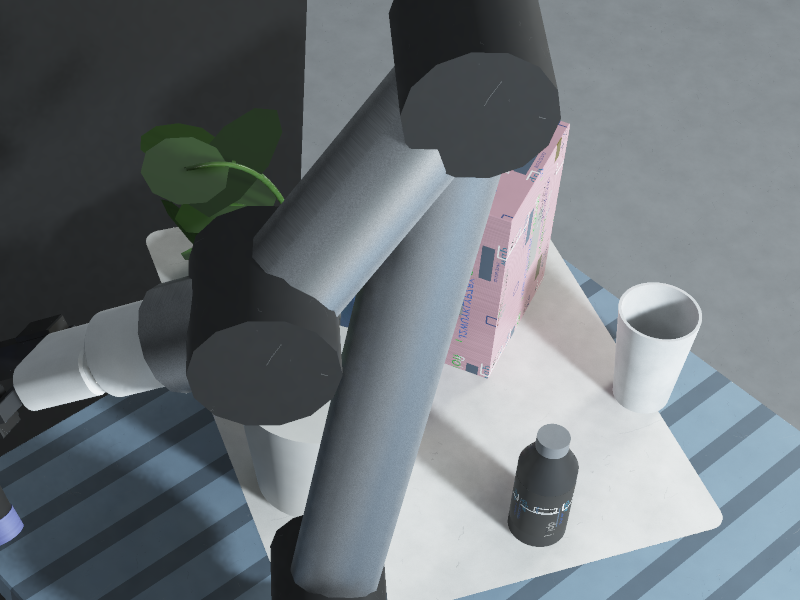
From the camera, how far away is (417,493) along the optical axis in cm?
161.5

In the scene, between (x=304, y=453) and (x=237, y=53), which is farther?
(x=237, y=53)

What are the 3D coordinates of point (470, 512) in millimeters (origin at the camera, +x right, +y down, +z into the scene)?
(66, 198, 1604)

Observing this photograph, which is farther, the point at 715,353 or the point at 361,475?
the point at 715,353

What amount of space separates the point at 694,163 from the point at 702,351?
491 mm

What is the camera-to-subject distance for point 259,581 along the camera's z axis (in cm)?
153.2

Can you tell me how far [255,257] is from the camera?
3.389 feet

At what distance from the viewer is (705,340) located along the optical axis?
2.882 meters

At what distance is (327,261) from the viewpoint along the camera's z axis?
102.0 cm

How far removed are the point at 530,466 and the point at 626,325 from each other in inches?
7.53

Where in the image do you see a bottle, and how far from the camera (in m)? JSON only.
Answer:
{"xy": [543, 488], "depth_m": 1.522}

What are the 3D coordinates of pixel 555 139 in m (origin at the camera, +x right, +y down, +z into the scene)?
(0.151, -0.155, 1.668)

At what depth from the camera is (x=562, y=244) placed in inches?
119.25

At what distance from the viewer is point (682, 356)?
1650mm

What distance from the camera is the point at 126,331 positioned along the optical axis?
1080 millimetres

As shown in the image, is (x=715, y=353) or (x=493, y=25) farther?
(x=715, y=353)

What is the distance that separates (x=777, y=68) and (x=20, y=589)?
233.5 centimetres

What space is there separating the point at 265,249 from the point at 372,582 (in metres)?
0.401
